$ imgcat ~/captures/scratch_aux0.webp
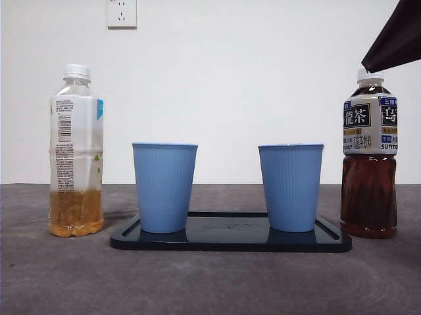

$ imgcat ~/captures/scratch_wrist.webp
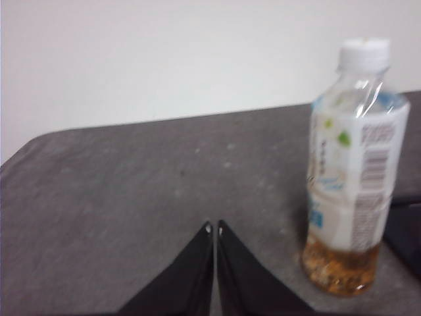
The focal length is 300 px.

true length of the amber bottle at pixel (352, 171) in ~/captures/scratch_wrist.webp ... 21 centimeters
